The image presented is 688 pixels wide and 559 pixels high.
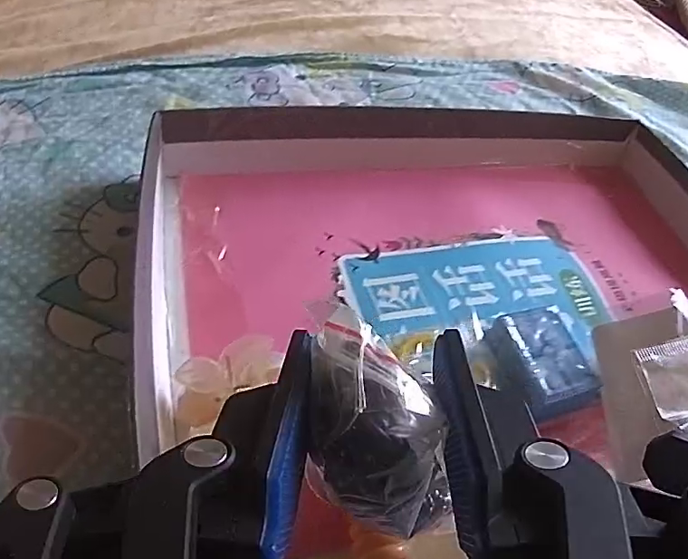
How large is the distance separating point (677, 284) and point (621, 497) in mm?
243

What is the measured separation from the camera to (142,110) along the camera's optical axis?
0.296m

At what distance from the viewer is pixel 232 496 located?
0.079m

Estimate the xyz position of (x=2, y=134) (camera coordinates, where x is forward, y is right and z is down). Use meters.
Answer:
(0.263, -0.193, -0.075)

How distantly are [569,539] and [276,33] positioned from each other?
40.4 cm

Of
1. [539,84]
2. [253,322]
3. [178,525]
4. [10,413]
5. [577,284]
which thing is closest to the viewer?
[178,525]

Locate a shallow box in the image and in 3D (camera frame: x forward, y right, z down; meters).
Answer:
(401, 146), at (0.289, 0.030, -0.070)

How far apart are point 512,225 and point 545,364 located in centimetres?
10.7

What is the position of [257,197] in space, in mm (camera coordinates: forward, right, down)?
(264, -42, -39)

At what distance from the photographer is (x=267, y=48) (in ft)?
1.219

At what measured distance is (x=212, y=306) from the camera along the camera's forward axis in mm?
218

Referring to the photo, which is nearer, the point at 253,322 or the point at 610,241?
the point at 253,322

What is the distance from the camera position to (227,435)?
90 mm

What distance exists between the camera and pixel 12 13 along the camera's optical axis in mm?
368

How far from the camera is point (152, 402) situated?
0.508 feet

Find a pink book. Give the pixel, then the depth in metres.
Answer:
[374,218], 0.267 metres

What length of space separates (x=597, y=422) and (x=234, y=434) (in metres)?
0.164

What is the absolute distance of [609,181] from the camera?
0.326 meters

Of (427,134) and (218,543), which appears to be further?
(427,134)
